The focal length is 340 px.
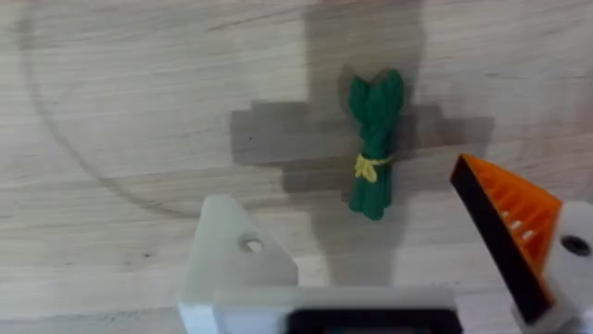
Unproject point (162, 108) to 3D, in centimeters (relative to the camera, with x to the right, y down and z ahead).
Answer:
(-8.6, -4.1, 22.2)

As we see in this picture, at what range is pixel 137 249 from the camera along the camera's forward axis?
0.873 feet

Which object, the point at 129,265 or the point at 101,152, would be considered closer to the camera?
the point at 101,152

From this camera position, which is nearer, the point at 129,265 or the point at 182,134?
the point at 182,134

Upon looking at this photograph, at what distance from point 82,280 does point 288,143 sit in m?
0.206

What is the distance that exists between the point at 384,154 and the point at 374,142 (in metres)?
0.011

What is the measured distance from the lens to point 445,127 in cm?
23.1

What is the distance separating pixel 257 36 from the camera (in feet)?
0.657

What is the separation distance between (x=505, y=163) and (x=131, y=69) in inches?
10.31

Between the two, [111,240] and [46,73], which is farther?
[111,240]

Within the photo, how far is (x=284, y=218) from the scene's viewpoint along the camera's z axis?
0.259 meters

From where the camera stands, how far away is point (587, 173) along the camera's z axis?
25.0 centimetres

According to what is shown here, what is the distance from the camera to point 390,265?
27.9cm

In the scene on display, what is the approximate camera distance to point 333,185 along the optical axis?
0.248 metres

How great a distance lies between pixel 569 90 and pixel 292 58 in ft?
0.609

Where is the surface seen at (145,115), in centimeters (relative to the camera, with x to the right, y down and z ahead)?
(-9.9, -3.6, 22.4)

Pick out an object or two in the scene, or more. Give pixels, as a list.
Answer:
- bare white holder [232,255]

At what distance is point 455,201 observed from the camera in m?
0.257
